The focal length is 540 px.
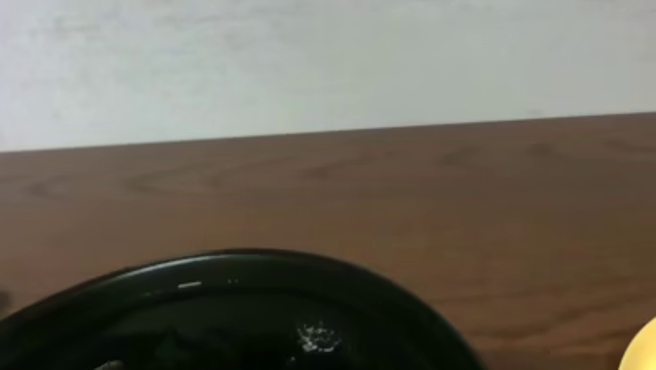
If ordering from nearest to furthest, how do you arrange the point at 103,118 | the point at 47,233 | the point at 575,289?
1. the point at 575,289
2. the point at 47,233
3. the point at 103,118

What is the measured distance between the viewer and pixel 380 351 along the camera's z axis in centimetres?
31.8

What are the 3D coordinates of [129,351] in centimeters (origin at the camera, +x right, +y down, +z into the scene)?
(-12.6, 10.7, 35.6)

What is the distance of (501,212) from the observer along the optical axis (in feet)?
1.436

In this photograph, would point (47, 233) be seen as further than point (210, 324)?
Yes

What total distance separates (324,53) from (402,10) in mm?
95

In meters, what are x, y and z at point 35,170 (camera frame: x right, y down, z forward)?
(-0.330, -0.015, 0.647)

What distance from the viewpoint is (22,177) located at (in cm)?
63.8

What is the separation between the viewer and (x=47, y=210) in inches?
21.87

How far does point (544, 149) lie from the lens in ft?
1.708

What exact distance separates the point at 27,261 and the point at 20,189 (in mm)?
163

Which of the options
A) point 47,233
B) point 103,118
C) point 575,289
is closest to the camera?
point 575,289

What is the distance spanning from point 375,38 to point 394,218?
219mm

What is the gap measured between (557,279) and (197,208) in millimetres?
325

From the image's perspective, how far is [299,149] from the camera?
60.0cm

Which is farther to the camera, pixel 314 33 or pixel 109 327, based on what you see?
pixel 314 33

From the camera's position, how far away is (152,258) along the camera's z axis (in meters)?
0.453

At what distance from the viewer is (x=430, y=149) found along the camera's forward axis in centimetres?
55.6

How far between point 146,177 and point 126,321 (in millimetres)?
242

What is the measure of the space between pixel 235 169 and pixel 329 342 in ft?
0.946

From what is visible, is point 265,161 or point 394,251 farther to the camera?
point 265,161

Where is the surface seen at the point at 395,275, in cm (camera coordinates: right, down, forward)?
(5.0, 6.6, 38.7)

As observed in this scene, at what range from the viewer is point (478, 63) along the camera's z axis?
0.567 meters
